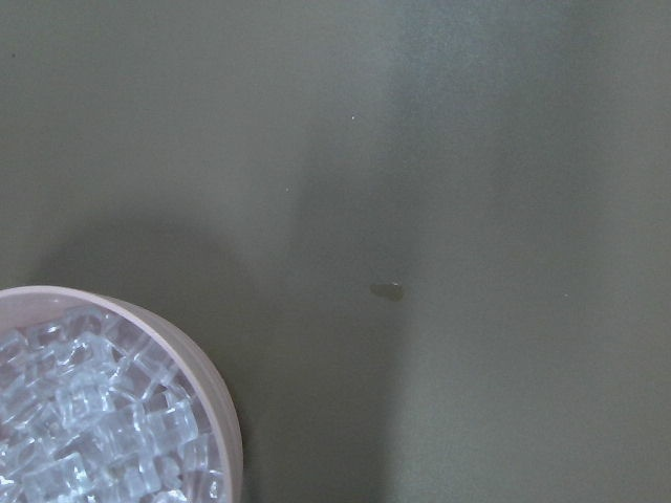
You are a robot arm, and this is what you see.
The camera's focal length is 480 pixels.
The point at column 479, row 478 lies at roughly 30.4 centimeters from the camera.
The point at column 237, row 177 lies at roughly 33.2 centimeters from the camera.
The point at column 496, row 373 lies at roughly 30.4 centimeters from the camera.
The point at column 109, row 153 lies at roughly 34.6 centimeters from the camera.
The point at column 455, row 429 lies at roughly 30.7 centimeters from the camera.
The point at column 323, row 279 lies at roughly 32.2 centimeters from the camera.
